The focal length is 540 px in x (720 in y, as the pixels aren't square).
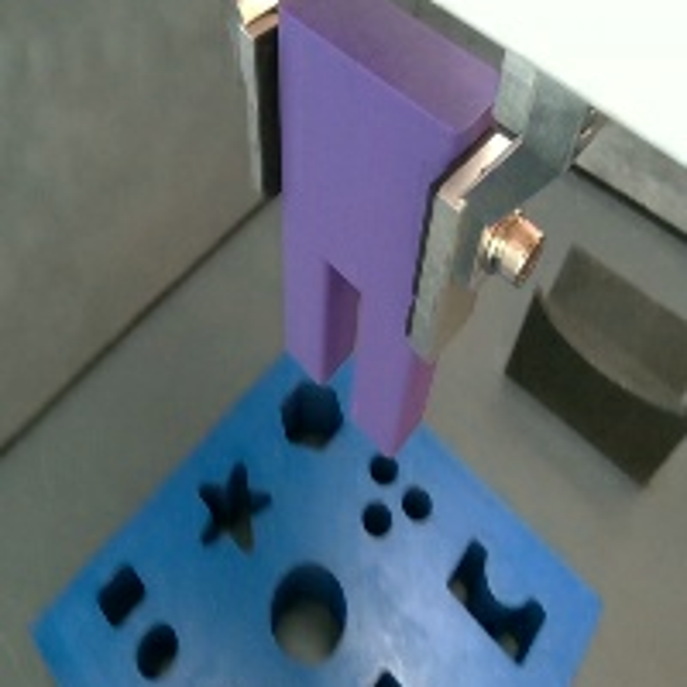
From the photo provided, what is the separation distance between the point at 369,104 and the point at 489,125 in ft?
0.088

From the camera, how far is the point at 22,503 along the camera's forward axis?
1.198 feet

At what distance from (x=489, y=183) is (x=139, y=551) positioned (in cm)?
27.4

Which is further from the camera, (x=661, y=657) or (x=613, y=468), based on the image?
(x=613, y=468)

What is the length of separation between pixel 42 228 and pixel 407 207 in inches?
14.17

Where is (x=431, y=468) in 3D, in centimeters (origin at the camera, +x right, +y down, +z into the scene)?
(5.5, 6.0, 34.5)

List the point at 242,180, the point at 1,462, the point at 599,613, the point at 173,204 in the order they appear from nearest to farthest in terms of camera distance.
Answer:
the point at 599,613, the point at 1,462, the point at 173,204, the point at 242,180

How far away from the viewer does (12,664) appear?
1.039ft

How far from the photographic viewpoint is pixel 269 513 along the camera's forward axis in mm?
323

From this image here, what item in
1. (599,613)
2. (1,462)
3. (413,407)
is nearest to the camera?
(413,407)

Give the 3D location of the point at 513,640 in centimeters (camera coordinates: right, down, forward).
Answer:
(10.7, 14.1, 34.1)

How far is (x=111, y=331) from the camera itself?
1.403 feet

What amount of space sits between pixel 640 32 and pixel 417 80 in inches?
2.24

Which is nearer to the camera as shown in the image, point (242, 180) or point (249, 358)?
point (249, 358)

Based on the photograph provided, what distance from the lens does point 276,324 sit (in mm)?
456

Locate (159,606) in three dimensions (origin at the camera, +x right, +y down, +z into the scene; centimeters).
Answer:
(-10.2, 10.9, 29.2)

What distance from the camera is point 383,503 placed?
0.331 m

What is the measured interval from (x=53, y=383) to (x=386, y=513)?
10.35 inches

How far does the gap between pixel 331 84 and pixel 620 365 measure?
40.0 cm

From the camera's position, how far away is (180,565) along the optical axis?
304mm

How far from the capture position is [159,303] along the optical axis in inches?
17.98

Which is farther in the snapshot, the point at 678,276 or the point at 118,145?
the point at 678,276

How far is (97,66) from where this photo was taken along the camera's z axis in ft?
1.372
